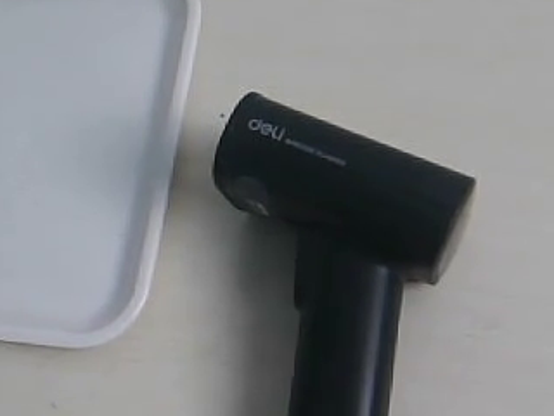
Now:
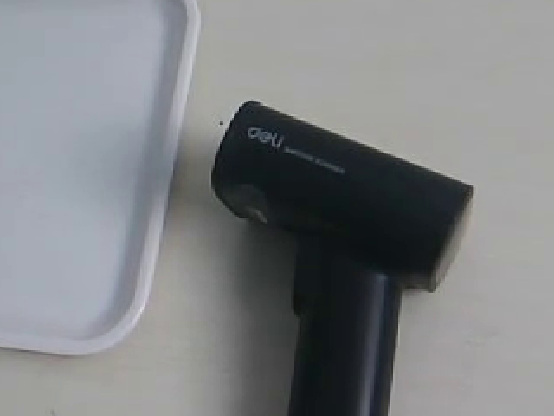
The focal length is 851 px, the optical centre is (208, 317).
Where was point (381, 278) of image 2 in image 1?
[383, 271]
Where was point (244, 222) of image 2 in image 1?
[246, 215]
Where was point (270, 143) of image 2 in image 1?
[272, 135]
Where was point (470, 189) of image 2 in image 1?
[472, 181]
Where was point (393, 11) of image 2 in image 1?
[395, 3]
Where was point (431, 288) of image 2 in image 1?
[433, 281]
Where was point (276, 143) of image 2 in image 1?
[277, 135]
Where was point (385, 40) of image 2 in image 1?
[386, 32]
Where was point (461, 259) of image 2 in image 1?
[462, 251]
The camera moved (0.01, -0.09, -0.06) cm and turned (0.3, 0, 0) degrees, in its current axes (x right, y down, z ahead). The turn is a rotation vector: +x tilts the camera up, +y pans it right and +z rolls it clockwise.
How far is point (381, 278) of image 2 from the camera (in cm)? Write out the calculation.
Match in image 1: (383, 271)
Lens distortion: small
Without the rotation = (383, 271) rotated by (-0.3, 0, 0) degrees = (383, 275)
Parallax in y = 275 - 278 = -3 px, too small to triangulate
Estimated depth ≈ 32.9 cm
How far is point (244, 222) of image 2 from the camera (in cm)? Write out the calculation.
Match in image 1: (246, 215)
Lens distortion: small
Without the rotation = (246, 215) rotated by (-0.3, 0, 0) degrees = (246, 220)
Parallax in x = 246 - 244 = 2 px, too small to triangulate
Estimated depth ≈ 39.1 cm
